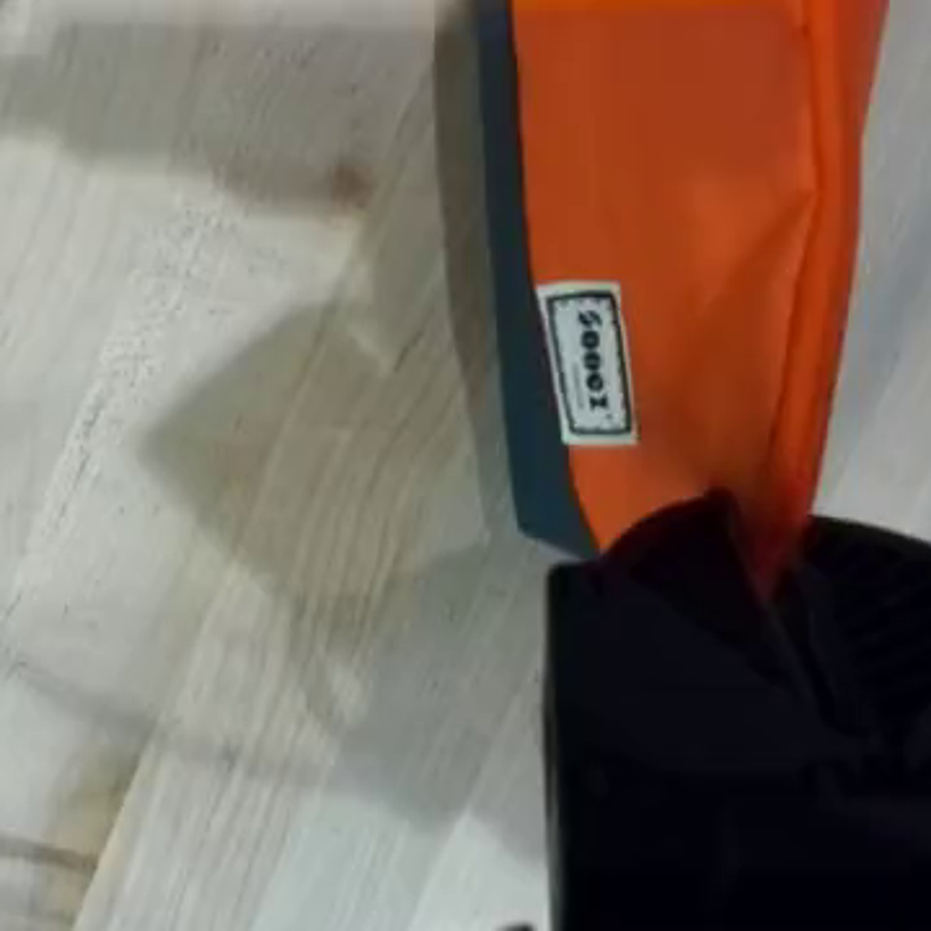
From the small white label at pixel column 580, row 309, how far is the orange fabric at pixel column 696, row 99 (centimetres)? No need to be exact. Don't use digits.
five centimetres
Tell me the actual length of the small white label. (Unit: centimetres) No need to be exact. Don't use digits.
four centimetres
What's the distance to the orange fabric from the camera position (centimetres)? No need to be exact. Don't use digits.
nineteen centimetres
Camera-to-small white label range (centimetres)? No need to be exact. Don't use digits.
twenty-one centimetres
